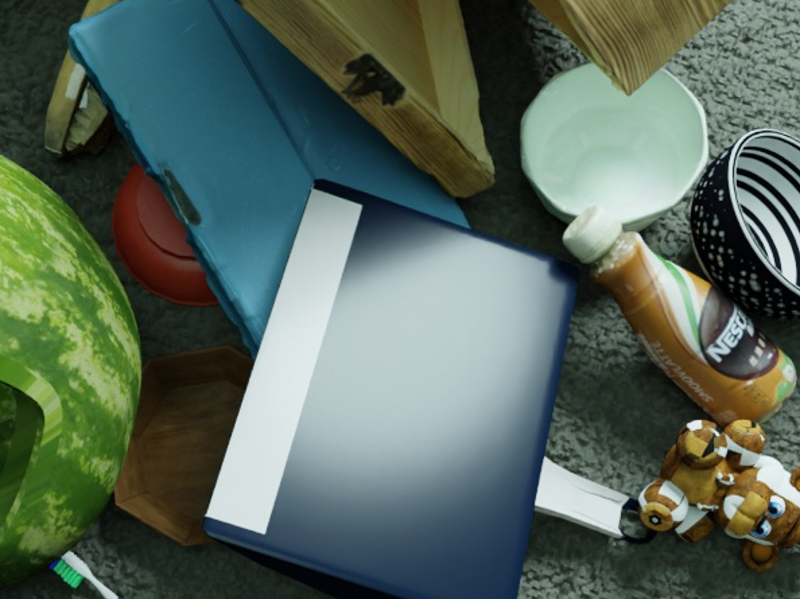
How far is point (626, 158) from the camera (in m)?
0.77
